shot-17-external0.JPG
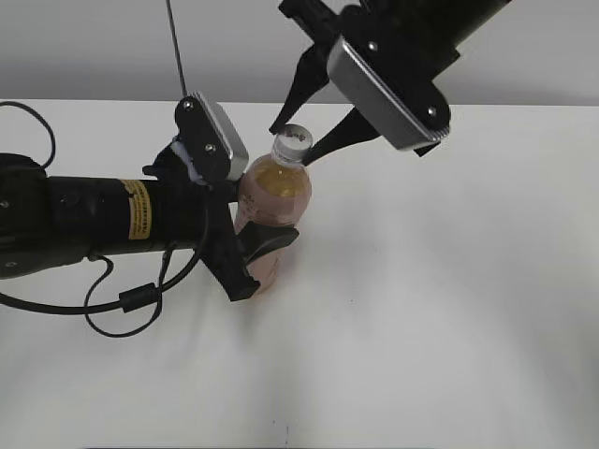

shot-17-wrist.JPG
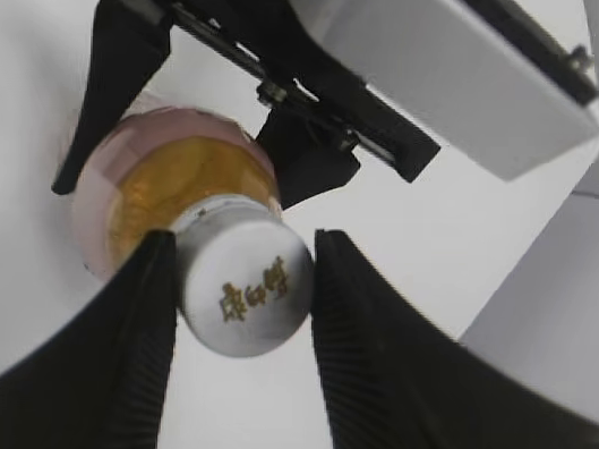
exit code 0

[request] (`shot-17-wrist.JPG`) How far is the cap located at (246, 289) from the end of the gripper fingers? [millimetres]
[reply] 4
